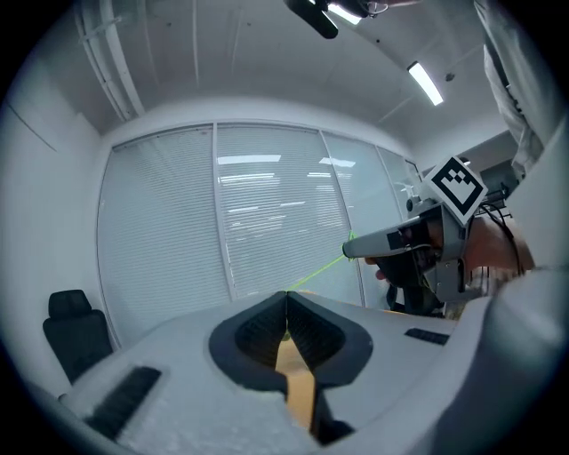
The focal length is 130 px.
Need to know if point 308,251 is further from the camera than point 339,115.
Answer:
No.
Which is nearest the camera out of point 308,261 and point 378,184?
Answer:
Point 308,261.
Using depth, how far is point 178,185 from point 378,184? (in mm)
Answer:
2080 mm.
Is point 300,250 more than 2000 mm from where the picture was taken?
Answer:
No.
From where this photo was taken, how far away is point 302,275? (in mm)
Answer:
966 mm.
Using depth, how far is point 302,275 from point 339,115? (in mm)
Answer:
2093 mm.
